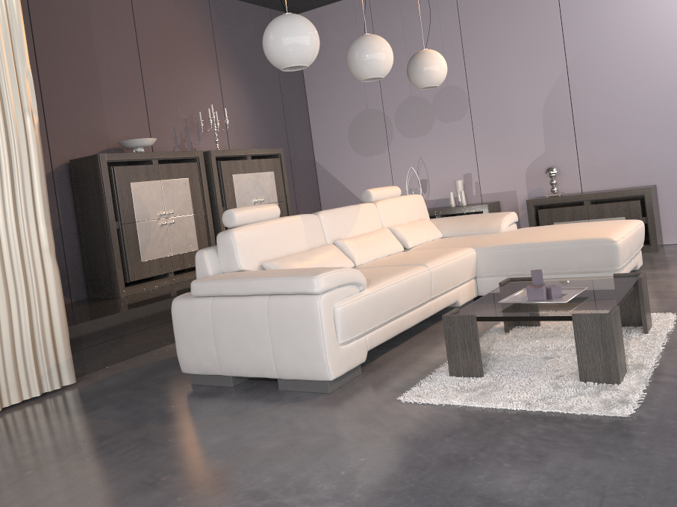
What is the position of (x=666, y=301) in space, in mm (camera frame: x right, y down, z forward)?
(1884, 275, 3809)

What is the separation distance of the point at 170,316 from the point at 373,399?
2.15m

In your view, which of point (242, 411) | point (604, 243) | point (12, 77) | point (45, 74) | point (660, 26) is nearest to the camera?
point (242, 411)

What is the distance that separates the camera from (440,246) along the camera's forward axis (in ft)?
15.0

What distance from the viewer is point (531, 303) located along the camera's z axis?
2.94m

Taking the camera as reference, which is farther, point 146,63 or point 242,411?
point 146,63

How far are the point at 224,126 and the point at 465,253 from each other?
3.29 meters

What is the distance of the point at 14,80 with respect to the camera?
11.4 ft

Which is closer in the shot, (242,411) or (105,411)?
(242,411)

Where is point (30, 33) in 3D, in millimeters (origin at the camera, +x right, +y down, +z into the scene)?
(-2285, -1628, 4816)

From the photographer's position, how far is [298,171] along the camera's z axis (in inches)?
297

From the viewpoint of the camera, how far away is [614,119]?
19.7 ft

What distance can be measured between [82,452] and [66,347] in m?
1.19

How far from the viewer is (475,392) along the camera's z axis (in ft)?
8.71

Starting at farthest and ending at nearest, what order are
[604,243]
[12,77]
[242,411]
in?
1. [604,243]
2. [12,77]
3. [242,411]

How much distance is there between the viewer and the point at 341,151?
7616 mm

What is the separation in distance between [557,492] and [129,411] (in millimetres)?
2008

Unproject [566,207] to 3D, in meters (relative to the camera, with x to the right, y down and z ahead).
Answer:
(2.06, -0.42, 5.95)

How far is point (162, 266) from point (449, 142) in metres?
3.30

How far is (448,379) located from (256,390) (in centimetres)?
90

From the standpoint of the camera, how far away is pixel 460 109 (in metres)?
6.77

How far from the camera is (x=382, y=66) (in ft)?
13.4

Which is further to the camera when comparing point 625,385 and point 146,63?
point 146,63
